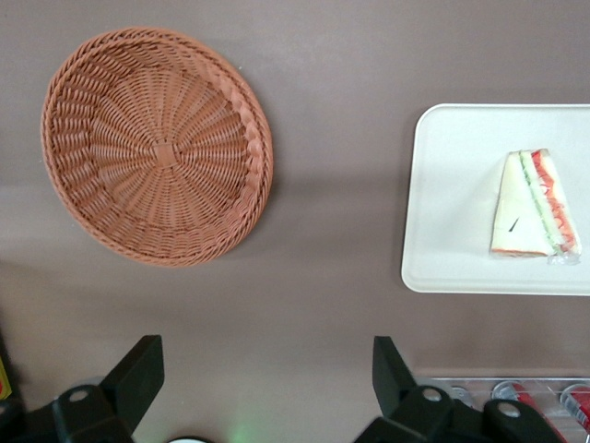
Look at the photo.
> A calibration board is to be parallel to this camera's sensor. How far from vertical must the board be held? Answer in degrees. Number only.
72
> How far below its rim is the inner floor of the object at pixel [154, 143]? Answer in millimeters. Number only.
47
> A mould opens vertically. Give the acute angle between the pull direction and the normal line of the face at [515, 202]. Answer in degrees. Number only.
84
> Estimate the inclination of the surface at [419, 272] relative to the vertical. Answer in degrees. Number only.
89
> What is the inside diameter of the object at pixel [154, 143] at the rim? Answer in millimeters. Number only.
275
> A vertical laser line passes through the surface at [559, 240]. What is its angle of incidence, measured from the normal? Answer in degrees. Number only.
46
